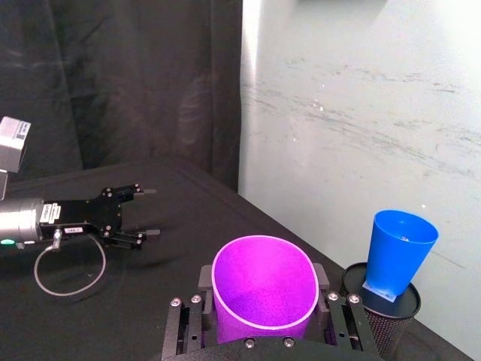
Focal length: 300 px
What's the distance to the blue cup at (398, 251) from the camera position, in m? 0.297 metres
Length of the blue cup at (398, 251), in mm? 97 millimetres
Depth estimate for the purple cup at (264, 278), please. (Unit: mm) 168 millimetres
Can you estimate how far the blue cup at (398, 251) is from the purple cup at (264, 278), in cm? 19.6 centimetres
